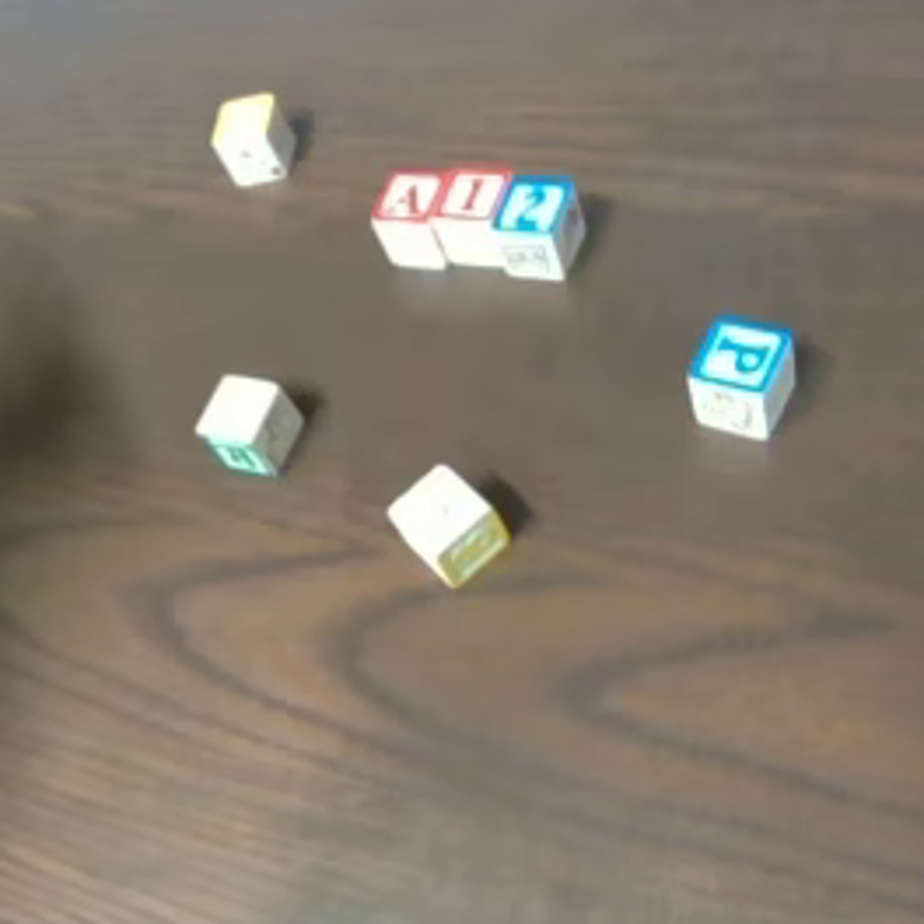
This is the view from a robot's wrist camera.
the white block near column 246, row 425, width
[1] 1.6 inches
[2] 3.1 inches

[1]

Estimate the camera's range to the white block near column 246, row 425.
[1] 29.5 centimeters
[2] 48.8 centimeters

[2]

